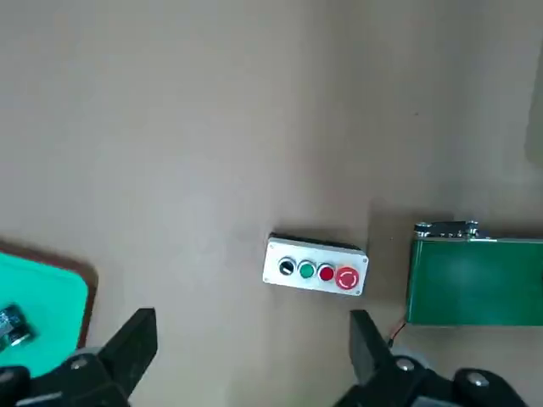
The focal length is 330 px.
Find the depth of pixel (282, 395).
664 mm
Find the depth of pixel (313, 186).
594 mm
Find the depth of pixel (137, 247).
609 mm
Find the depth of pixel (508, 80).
566 mm
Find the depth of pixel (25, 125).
569 mm
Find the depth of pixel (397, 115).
574 mm
